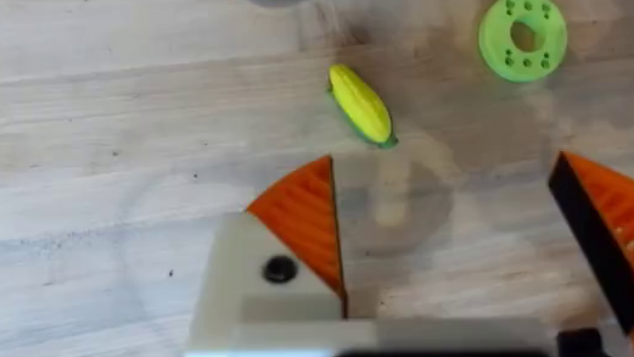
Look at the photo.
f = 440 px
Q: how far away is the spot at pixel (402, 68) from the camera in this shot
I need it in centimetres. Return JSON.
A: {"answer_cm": 45.3}
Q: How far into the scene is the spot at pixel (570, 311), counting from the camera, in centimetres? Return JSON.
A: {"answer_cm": 43.8}
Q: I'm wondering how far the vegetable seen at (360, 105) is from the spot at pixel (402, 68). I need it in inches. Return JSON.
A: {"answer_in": 3.5}
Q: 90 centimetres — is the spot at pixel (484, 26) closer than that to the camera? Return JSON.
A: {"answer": true}
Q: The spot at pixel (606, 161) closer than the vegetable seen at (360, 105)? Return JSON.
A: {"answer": false}
